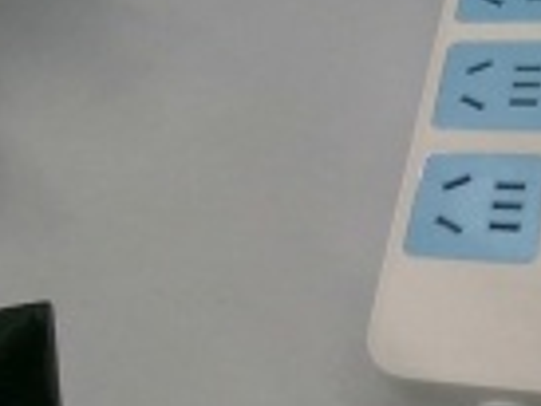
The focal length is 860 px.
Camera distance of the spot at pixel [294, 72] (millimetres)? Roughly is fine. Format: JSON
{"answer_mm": 313}
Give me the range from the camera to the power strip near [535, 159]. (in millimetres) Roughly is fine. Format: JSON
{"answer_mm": 221}
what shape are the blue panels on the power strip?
roughly rectangular, rounded corners
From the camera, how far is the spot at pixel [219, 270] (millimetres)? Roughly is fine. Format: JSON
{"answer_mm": 271}
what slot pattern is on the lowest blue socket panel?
It has two slanted dark slots on the left and three stacked horizontal ones on the right.
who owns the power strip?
can't tell from the photo
